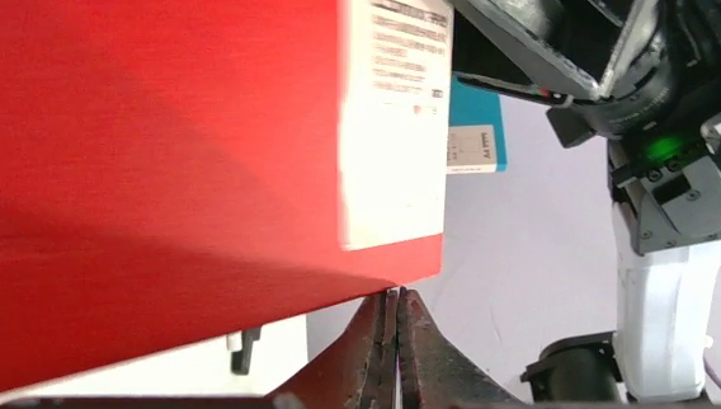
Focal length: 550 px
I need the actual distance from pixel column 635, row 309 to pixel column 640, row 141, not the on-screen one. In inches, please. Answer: About 5.6 in apart.
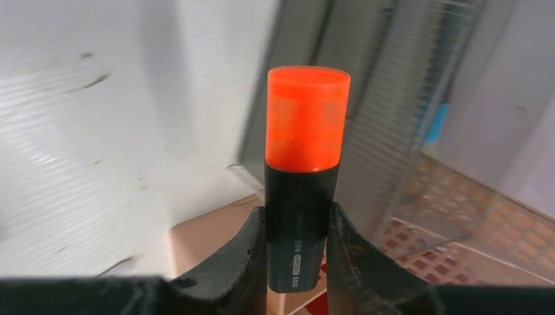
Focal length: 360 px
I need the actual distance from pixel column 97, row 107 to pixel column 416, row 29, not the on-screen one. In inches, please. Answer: About 8.0 in apart.
